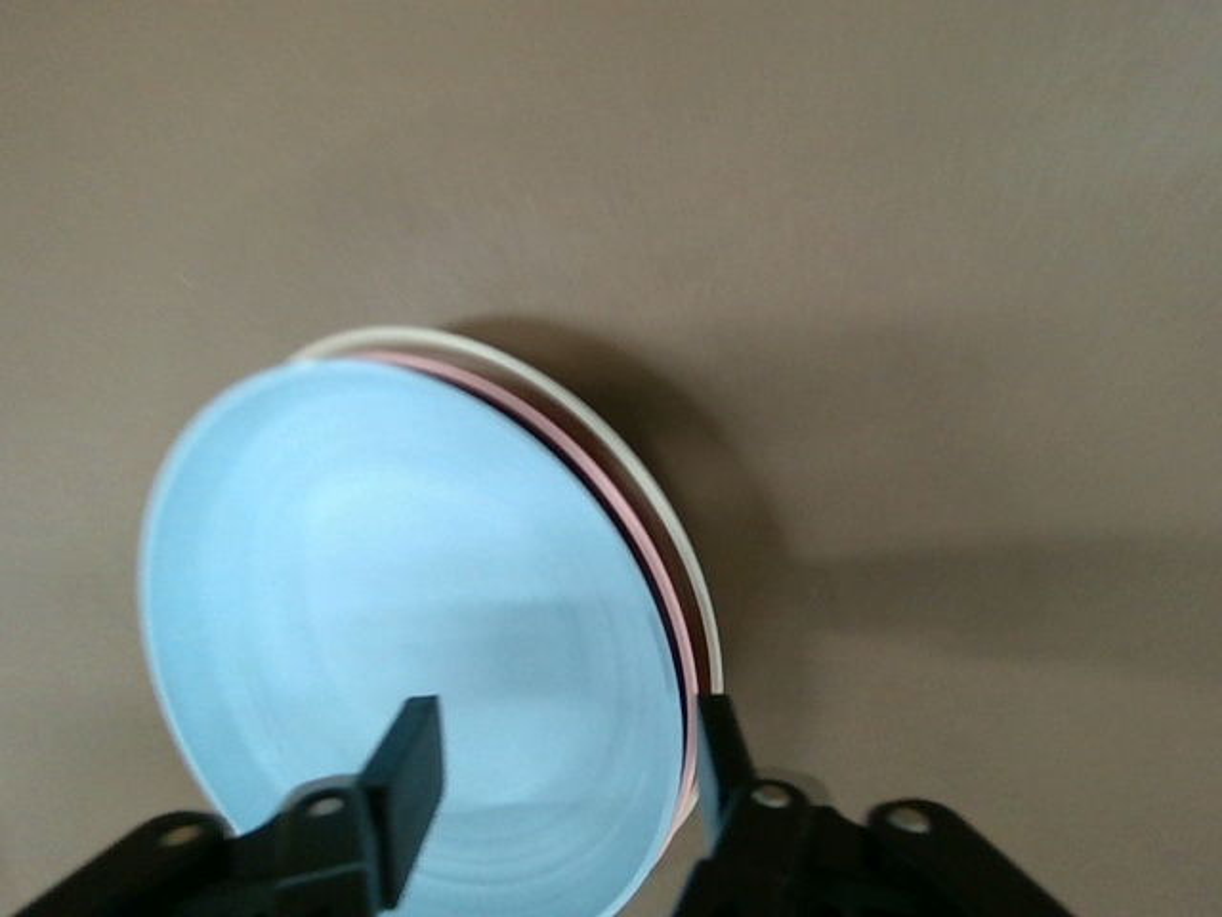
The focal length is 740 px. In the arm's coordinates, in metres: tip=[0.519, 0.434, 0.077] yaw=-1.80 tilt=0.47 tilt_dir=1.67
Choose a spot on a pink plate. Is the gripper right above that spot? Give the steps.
Pink plate: pixel (631, 516)
Where the gripper would land: (636, 650)
Offset right in the image ≈ 0.002 m
Offset up in the image ≈ 0.040 m
Image right, in the arm's axes = (cos(yaw), sin(yaw)) = (cos(-1.80), sin(-1.80)) = (-0.227, -0.974)
Image up, in the arm's axes = (-sin(yaw), cos(yaw)) = (0.974, -0.227)
Move = offset right · image right + offset up · image up = 0.002 · (-0.227, -0.974) + 0.040 · (0.974, -0.227) = (0.039, -0.011) m
New position = tip + move = (0.519, 0.434) + (0.039, -0.011) = (0.558, 0.423) m
Distance to move = √(0.039² + (-0.011)²) = 0.041 m
Lined up (within 0.02 m)? 0.041 ≥ 0.02, so no
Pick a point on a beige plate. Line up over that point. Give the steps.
Beige plate: pixel (676, 545)
Where the gripper would land: (636, 650)
Offset right in the image ≈ 0.008 m
Offset up in the image ≈ 0.030 m
Image right, in the arm's axes = (cos(yaw), sin(yaw)) = (cos(-1.80), sin(-1.80)) = (-0.227, -0.974)
Image up, in the arm's axes = (-sin(yaw), cos(yaw)) = (0.974, -0.227)
Move = offset right · image right + offset up · image up = 0.008 · (-0.227, -0.974) + 0.030 · (0.974, -0.227) = (0.027, -0.015) m
New position = tip + move = (0.519, 0.434) + (0.027, -0.015) = (0.546, 0.419) m
Distance to move = √(0.027² + (-0.015)²) = 0.031 m
Lined up to begin with (within 0.02 m)? 0.031 ≥ 0.02, so no
